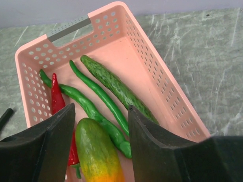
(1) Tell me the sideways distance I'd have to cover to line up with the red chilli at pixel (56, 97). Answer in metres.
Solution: 0.09 metres to the left.
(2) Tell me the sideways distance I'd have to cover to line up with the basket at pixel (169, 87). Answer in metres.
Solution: 0.09 metres to the right.
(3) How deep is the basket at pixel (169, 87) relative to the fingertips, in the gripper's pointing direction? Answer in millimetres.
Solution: About 69 millimetres.
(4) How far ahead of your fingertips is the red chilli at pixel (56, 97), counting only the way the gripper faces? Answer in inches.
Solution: About 4 inches.
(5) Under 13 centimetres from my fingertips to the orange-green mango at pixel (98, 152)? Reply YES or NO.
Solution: YES.
